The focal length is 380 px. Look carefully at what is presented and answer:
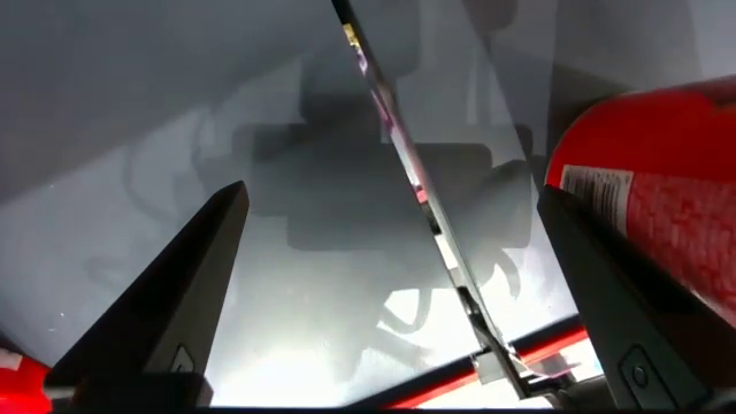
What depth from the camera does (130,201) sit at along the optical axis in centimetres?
15.4

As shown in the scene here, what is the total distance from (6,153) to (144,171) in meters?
0.055

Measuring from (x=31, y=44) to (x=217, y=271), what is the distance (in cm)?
12.6

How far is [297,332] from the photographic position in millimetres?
164

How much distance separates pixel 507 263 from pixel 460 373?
0.054m

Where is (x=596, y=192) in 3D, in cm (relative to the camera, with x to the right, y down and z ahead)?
(6.6, -0.7, 11.0)

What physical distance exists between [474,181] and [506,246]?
0.100ft

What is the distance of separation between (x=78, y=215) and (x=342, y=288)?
11.4 centimetres

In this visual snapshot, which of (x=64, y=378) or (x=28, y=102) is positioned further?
(x=28, y=102)

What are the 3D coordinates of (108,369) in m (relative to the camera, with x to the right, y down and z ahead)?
(-0.046, 0.027, 0.066)

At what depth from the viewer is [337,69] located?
14.5 cm

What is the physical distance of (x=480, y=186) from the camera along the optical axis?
0.153m

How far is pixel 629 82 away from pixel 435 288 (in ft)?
0.356

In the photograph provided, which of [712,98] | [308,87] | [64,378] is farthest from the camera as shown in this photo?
[308,87]

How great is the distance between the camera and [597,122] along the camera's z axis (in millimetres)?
122

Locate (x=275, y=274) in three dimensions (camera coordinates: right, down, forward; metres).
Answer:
(-0.040, 0.025, 0.159)

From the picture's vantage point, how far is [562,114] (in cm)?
14.5

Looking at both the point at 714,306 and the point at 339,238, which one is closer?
the point at 714,306

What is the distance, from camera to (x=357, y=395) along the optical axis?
0.168 metres

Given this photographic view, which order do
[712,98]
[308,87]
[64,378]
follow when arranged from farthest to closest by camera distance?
[308,87] > [712,98] > [64,378]

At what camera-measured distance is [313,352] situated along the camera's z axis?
165mm

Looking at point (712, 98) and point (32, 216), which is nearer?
point (712, 98)

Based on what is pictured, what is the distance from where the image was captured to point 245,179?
0.152 metres
